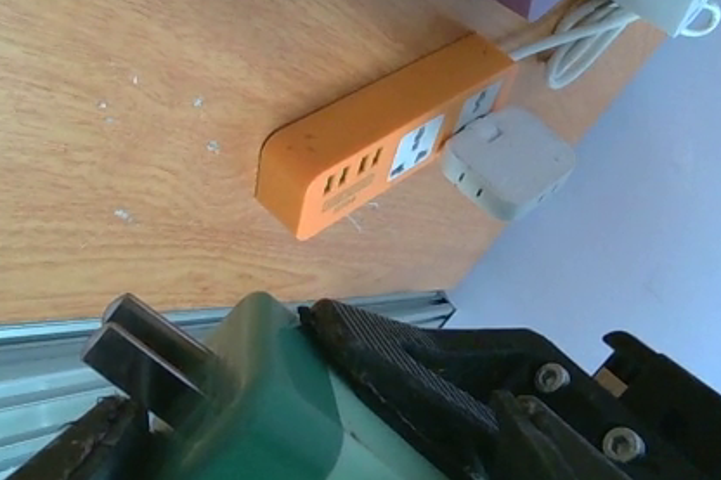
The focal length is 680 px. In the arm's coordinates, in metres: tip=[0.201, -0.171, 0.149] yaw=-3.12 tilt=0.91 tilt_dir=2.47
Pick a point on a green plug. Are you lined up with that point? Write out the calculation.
Green plug: at (259, 473)
Where the gripper would land, going straight down: (228, 333)
Error right in the image ≈ -0.011 m (measured parallel to the ground, though from here the point appears right of the landing spot)
Error up in the image ≈ 0.017 m (measured parallel to the ground, though from here the point appears below the landing spot)
Image right, in the arm's axes = (cos(yaw), sin(yaw)) = (cos(-3.12), sin(-3.12)) = (-1.000, -0.022)
Image up, in the arm's axes = (-sin(yaw), cos(yaw)) = (0.022, -1.000)
Move = error right × image right + error up × image up = -0.011 × (-1.000, -0.022) + 0.017 × (0.022, -1.000) = (0.011, -0.017) m
Target = tip + move = (0.201, -0.171) + (0.011, -0.017) = (0.212, -0.188) m
Distance to move = √(0.011² + (-0.017)²) = 0.02025 m
Lined up (within 0.02 m)? 0.02025 ≥ 0.02, so no
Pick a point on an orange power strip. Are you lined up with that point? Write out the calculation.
Orange power strip: at (392, 136)
Where the gripper would land, going straight down: (228, 333)
Error right in the image ≈ 0.145 m
Error up in the image ≈ -0.152 m (measured parallel to the ground, though from here the point appears above the landing spot)
Image right, in the arm's axes = (cos(yaw), sin(yaw)) = (cos(-3.12), sin(-3.12)) = (-1.000, -0.022)
Image up, in the arm's axes = (-sin(yaw), cos(yaw)) = (0.022, -1.000)
Move = error right × image right + error up × image up = 0.145 × (-1.000, -0.022) + (-0.152) × (0.022, -1.000) = (-0.148, 0.149) m
Target = tip + move = (0.201, -0.171) + (-0.148, 0.149) = (0.053, -0.022) m
Distance to move = √((-0.148)² + 0.149²) = 0.210 m
Lined up (within 0.02 m)? 0.210 ≥ 0.02, so no
